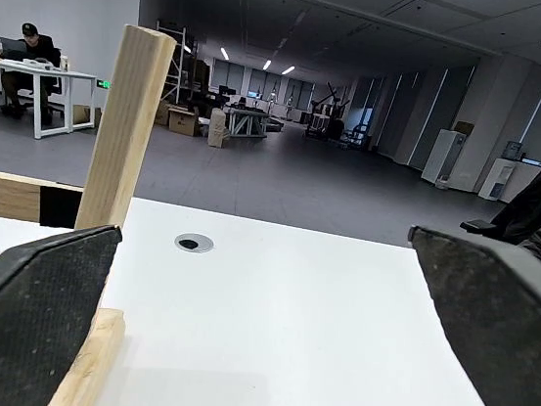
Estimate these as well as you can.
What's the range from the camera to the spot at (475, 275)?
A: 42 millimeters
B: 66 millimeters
B
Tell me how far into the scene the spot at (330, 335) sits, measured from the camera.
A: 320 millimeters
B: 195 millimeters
A
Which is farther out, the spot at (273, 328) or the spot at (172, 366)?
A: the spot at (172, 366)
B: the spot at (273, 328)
B
